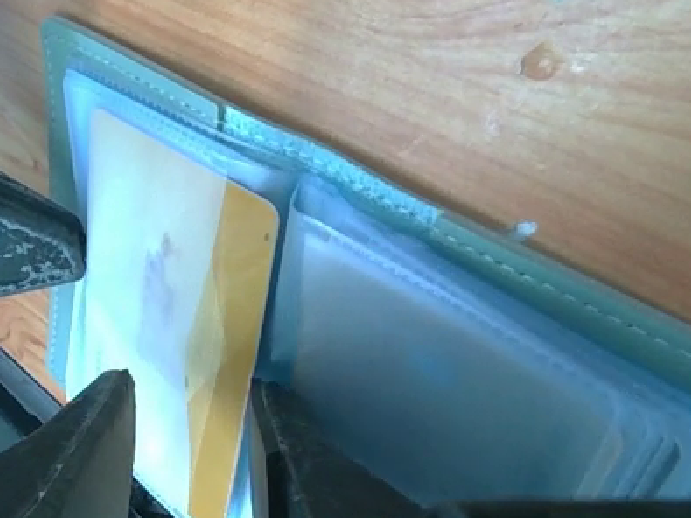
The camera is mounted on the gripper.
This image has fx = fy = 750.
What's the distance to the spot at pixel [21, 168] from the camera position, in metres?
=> Approx. 0.191 m.
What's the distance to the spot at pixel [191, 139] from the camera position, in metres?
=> Approx. 0.140 m.
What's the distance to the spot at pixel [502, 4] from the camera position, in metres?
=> Approx. 0.103 m.
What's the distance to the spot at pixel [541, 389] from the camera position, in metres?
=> Approx. 0.113 m.
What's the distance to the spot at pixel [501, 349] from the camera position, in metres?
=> Approx. 0.115 m.
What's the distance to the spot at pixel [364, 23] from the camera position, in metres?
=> Approx. 0.116 m.
